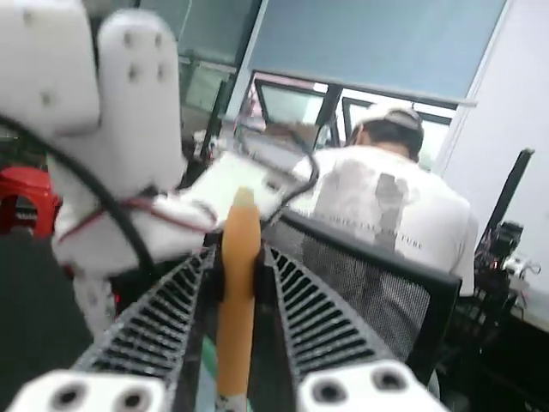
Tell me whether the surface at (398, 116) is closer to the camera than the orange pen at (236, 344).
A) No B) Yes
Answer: A
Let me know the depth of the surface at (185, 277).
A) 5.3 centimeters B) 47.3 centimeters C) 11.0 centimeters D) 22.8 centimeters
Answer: C
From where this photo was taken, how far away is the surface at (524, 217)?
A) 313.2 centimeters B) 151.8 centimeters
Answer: B
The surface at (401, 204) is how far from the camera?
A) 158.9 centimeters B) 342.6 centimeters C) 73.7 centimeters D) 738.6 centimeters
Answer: C
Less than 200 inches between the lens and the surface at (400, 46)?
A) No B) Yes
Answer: B
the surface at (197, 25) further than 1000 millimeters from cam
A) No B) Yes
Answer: B
